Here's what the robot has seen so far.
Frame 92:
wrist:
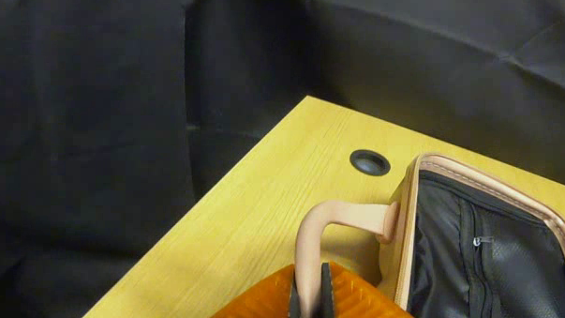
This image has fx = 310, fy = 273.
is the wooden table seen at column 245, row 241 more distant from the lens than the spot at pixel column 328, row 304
Yep.

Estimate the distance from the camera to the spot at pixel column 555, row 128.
Approximately 31.4 cm.

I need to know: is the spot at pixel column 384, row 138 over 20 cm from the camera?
Yep.

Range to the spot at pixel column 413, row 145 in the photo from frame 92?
Approximately 39.3 cm.

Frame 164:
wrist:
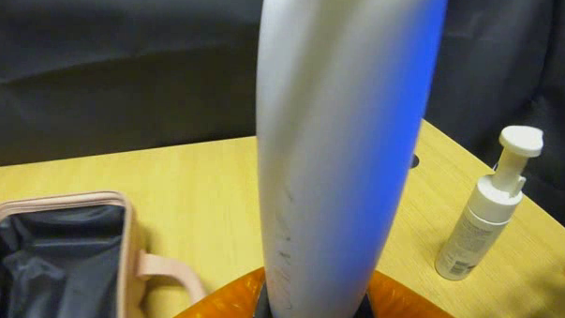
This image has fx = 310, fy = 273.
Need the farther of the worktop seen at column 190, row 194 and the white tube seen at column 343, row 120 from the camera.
It would be the worktop.

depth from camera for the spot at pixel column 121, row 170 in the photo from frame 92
Looks like 43.8 cm.

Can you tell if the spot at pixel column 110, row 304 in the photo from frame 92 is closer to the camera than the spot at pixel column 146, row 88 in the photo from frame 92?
Yep.

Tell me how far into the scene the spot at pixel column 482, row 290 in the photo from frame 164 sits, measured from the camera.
22.5 cm.

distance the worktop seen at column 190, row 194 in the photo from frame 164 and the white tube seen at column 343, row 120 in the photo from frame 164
About 35.7 cm apart.

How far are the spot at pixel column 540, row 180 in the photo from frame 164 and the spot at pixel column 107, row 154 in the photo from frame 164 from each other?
Approximately 93.1 cm.

